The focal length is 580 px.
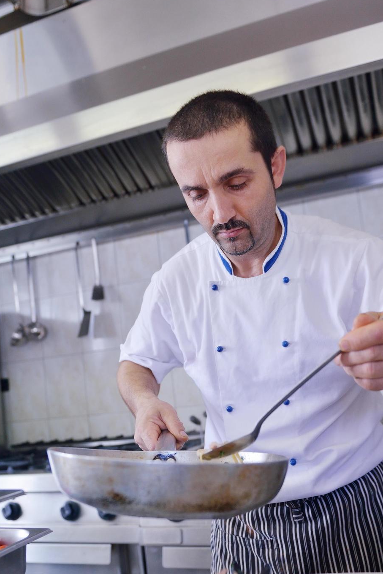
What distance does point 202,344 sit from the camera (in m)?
1.48

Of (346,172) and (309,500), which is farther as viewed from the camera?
(346,172)

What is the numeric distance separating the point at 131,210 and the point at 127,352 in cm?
149

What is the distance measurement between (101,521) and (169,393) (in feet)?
2.92

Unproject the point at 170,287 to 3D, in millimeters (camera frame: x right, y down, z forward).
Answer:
(-55, 1, 1549)

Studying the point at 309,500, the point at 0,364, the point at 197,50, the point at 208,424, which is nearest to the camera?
the point at 309,500

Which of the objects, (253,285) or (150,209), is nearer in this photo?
(253,285)

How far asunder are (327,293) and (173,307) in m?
0.40

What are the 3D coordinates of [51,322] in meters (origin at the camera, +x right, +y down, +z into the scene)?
(-0.78, 0.20, 3.23)

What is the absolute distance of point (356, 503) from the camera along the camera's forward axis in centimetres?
126

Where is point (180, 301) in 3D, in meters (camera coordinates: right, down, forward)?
(-0.03, 0.04, 1.53)

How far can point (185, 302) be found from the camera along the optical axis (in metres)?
1.53

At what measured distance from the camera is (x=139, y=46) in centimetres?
200

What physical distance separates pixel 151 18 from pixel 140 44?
9 cm

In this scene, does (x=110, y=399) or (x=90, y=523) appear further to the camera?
(x=110, y=399)

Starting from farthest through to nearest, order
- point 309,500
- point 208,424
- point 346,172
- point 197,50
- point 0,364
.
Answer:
point 0,364 → point 346,172 → point 197,50 → point 208,424 → point 309,500

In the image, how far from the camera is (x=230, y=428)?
1379mm

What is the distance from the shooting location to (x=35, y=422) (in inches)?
127

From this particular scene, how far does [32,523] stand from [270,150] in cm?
168

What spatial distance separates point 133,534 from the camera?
1996 millimetres

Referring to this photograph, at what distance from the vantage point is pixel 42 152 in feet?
7.87

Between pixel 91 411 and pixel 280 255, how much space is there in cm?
193

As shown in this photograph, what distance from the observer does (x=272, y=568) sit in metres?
1.22
